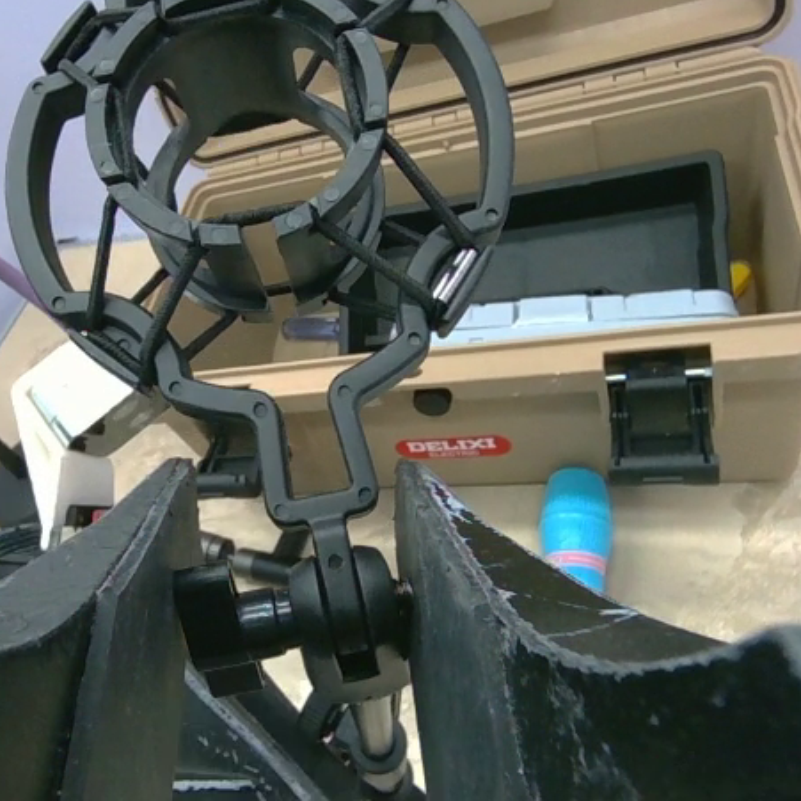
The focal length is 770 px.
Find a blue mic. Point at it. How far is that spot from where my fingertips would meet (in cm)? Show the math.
Where the fingertips would meet: pixel (293, 522), depth ≈ 14.8 cm
Blue mic: pixel (576, 528), depth ≈ 48.1 cm
Ahead = object depth - fingertip depth = 48.1 - 14.8 = 33.3 cm
Right of the fingertips ≈ 17.2 cm
Down from the fingertips ≈ 6.3 cm
Total distance = √(ahead² + right² + down²) = √(33.3² + 17.2² + 6.3²) = 38.0 cm
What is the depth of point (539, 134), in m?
0.54
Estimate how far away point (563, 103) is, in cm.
53.3
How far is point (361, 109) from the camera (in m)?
0.14
